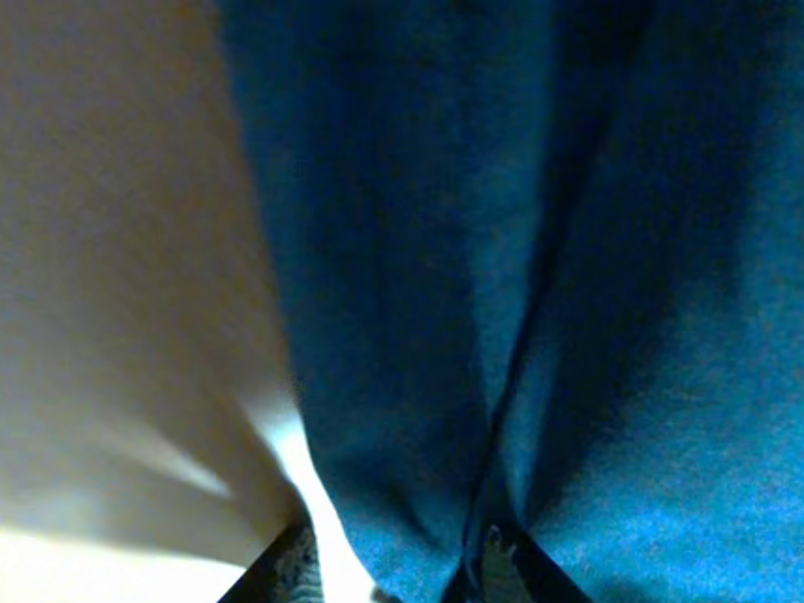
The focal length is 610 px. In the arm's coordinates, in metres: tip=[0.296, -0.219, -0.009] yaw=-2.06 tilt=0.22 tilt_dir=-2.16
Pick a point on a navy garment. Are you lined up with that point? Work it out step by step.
Navy garment: at (632, 207)
Where the gripper would land: (388, 534)
Gap right in the image ≈ 0.036 m
Gap up in the image ≈ 0.051 m
Image right, in the arm's axes = (cos(yaw), sin(yaw)) = (cos(-2.06), sin(-2.06)) = (-0.470, -0.883)
Image up, in the arm's axes = (-sin(yaw), cos(yaw)) = (0.883, -0.470)
Move = gap right * image right + gap up * image up = 0.036 * (-0.470, -0.883) + 0.051 * (0.883, -0.470) = (0.028, -0.056) m
New position = tip + move = (0.296, -0.219) + (0.028, -0.056) = (0.324, -0.275) m
Distance to move = sqrt(0.028^2 + (-0.056)^2) = 0.063 m
Lined up (within 0.02 m)? 0.063 >= 0.02, so no
